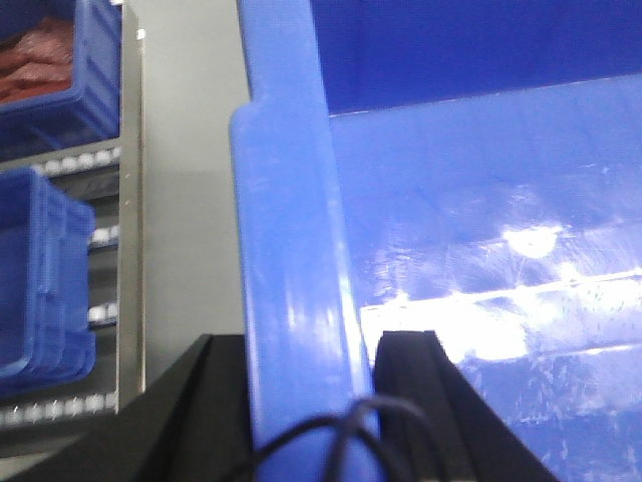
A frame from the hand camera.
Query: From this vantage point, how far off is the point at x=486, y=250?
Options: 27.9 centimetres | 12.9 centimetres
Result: 27.9 centimetres
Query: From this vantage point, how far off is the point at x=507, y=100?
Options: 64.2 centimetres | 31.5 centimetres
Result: 31.5 centimetres
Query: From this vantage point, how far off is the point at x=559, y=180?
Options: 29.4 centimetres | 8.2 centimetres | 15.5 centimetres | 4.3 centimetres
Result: 29.4 centimetres
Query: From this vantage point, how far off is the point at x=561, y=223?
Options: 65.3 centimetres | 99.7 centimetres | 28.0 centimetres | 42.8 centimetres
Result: 28.0 centimetres
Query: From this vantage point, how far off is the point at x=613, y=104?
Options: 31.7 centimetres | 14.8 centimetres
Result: 31.7 centimetres
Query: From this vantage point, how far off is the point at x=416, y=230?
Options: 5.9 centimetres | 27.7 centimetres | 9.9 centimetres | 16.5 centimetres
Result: 27.7 centimetres
